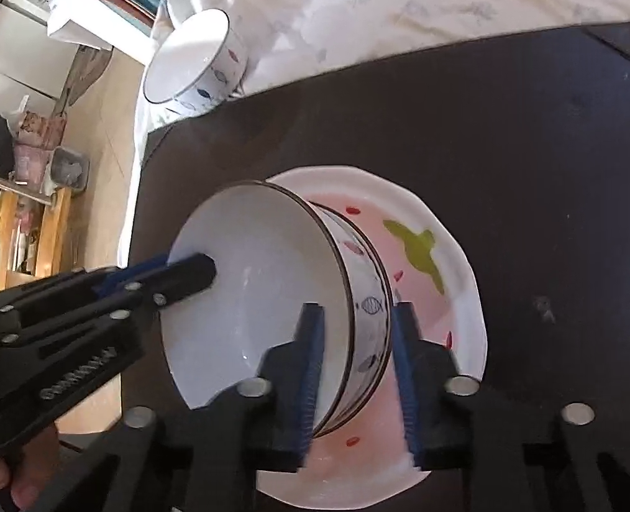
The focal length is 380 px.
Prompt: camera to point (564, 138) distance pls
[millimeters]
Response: 190 mm

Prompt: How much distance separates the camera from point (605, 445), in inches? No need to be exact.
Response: 2 in

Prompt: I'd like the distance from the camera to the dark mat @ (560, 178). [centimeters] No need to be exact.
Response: 19 cm

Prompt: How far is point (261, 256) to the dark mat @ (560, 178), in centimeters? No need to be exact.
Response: 18 cm

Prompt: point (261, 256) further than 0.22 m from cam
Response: nope

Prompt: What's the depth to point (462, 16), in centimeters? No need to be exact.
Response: 24 cm

